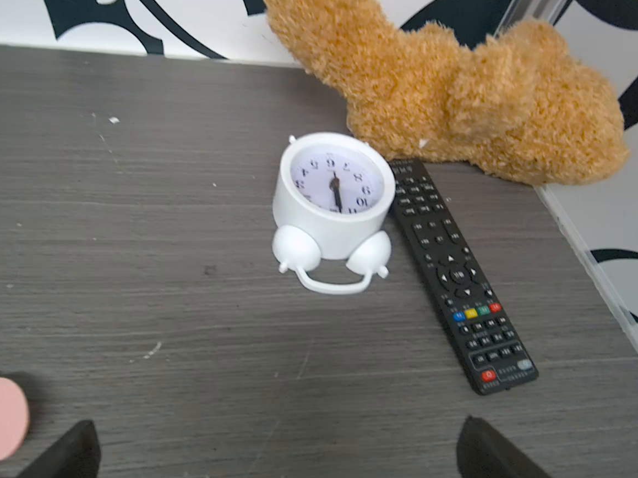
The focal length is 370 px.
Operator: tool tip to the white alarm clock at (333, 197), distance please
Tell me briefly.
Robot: It measures 20.3 cm.
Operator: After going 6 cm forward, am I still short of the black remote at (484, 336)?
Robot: yes
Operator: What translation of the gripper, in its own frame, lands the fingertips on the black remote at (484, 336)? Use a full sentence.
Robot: Move the gripper 12.7 cm right, 8.0 cm down and 12.4 cm forward.
